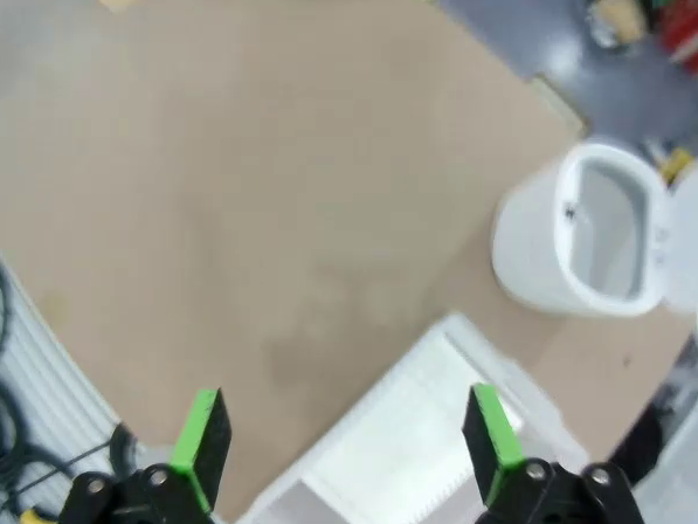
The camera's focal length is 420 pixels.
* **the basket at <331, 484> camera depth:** 40cm.
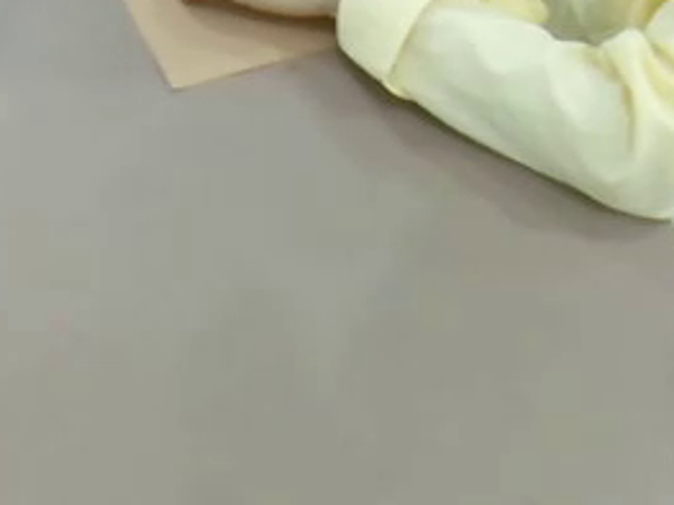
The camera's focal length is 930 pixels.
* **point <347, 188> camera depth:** 62cm.
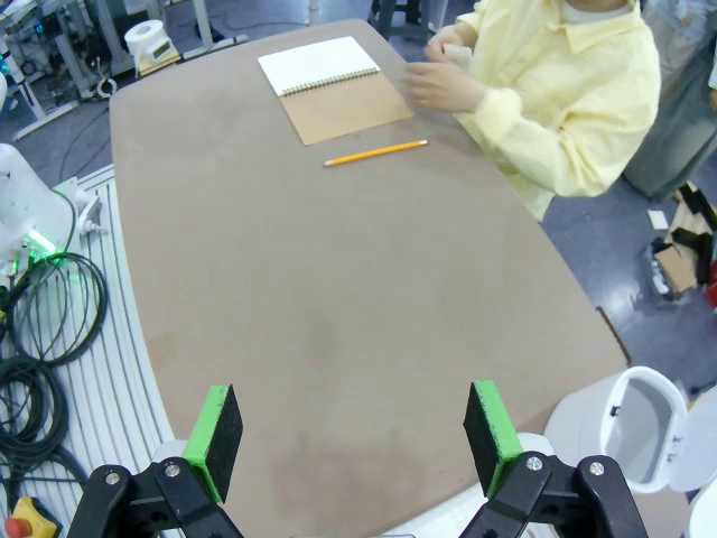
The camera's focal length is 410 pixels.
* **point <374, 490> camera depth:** 42cm.
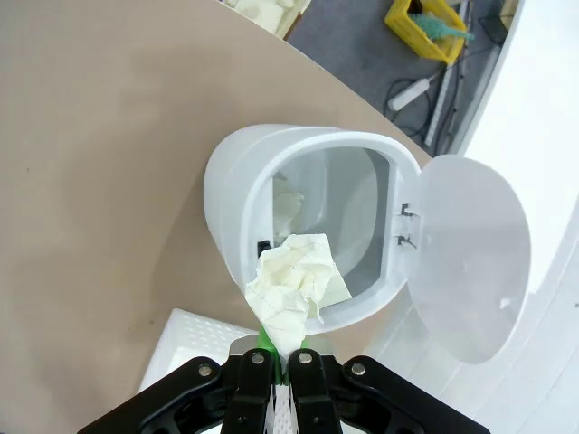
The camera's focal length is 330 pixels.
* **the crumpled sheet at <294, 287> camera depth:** 13cm.
